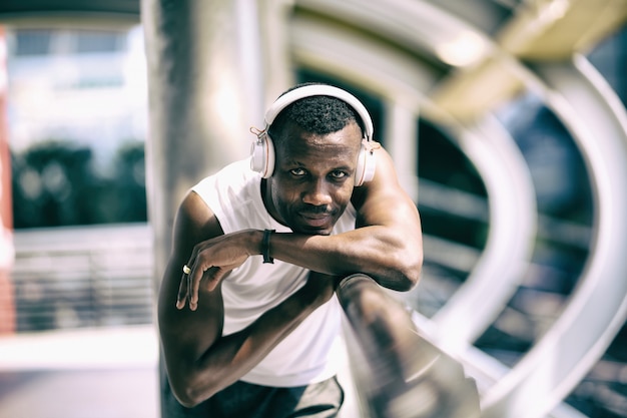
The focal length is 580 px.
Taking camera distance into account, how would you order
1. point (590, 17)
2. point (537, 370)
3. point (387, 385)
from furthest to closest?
point (537, 370) > point (590, 17) > point (387, 385)

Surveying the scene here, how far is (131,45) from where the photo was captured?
18.9 m

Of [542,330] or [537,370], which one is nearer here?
[537,370]

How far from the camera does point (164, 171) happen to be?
2.44 m

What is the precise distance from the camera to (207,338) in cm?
154

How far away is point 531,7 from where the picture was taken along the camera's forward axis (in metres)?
5.36

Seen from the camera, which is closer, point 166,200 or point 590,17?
point 166,200

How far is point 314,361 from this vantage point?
188 centimetres

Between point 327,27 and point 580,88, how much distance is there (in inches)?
192

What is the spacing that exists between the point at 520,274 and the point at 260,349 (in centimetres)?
1391

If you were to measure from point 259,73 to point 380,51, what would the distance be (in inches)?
346

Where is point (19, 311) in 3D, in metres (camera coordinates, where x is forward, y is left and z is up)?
(8.86, 4.52, -1.57)

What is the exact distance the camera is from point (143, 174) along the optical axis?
19.3 meters

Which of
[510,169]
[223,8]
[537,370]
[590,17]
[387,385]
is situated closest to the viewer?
[387,385]

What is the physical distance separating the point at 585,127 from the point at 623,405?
735 cm

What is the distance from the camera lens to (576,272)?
22125 millimetres

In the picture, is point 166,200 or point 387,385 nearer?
point 387,385

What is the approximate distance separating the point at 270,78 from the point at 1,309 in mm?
5725

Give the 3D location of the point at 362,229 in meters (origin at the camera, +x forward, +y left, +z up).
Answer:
(1.35, -0.11, -0.05)

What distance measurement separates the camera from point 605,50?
19.4 meters

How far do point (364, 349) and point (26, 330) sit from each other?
926cm

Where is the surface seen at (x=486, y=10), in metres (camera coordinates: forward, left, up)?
(6.43, -1.93, 2.21)

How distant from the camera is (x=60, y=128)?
18078mm
